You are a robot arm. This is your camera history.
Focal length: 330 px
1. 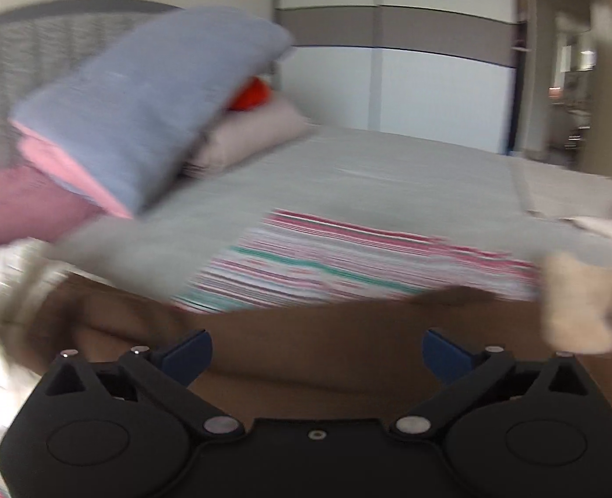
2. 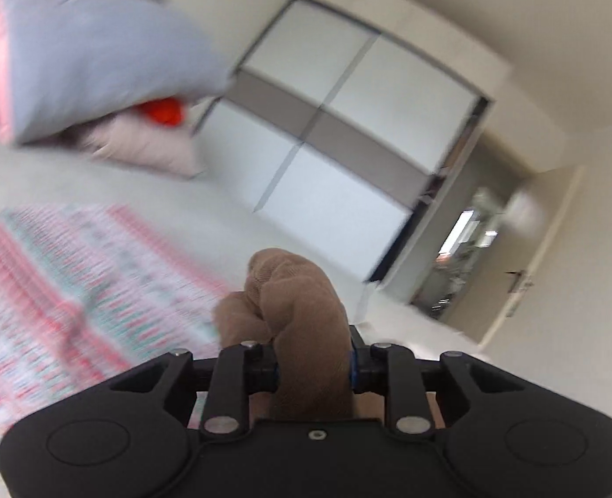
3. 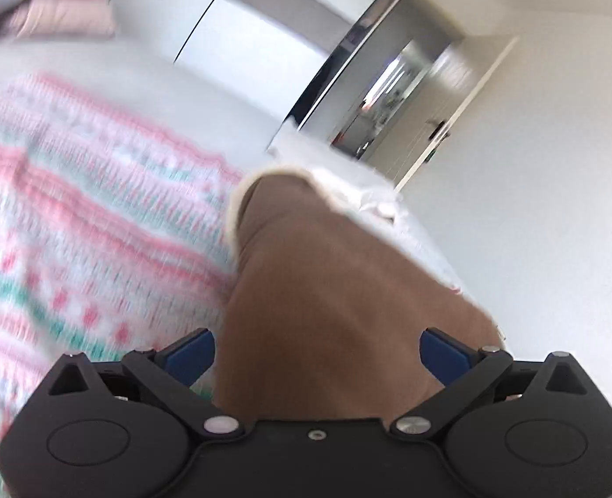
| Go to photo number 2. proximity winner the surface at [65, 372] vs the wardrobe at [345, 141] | the surface at [65, 372] |
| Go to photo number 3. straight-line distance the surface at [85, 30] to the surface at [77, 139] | 77 cm |
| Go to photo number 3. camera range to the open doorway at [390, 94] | 394 cm |
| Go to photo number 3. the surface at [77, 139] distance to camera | 36 cm |
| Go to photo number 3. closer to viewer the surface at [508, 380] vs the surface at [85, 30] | the surface at [508, 380] |
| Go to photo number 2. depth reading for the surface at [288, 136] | 213 cm |
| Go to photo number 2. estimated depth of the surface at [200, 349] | 34 cm |
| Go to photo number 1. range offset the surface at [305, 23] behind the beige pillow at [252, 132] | 92 cm |
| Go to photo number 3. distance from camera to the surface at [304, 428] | 6 cm |
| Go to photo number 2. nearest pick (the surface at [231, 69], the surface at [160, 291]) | the surface at [160, 291] |
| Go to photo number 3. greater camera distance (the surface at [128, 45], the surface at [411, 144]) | the surface at [411, 144] |
